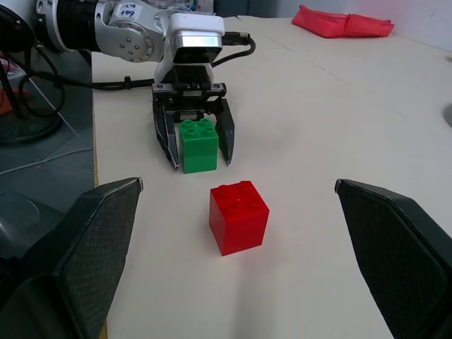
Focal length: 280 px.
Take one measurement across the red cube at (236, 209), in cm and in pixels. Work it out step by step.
Physical size ≈ 4.7 cm
Endpoints: (229, 184), (248, 248)
Size in the image = sqrt((248 - 229)^2 + (248 - 184)^2) = 67 px
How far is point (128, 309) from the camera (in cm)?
15.7
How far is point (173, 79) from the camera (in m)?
0.275
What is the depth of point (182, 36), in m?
0.232
